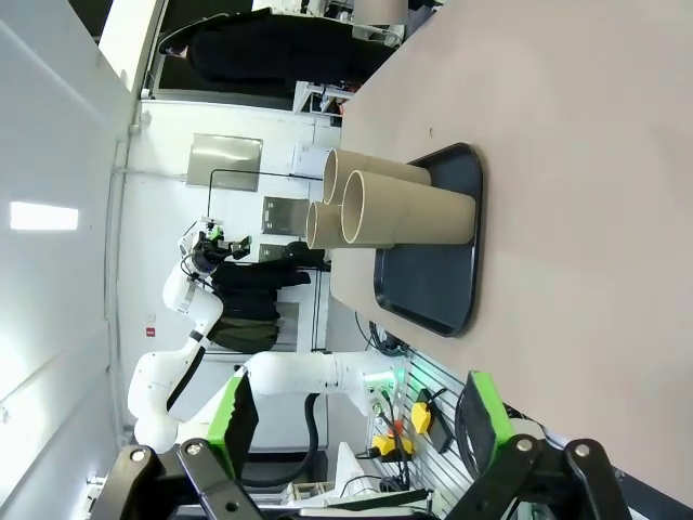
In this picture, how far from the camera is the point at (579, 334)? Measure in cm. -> Around 31.1 cm.
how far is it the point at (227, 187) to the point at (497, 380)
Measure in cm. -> Around 406.2 cm.
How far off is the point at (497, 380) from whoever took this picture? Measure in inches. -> Around 16.6 in.
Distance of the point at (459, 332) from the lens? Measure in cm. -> Around 48.7 cm.
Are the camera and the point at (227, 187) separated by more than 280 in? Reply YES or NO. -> NO.
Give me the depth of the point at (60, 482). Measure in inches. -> Around 90.4 in.
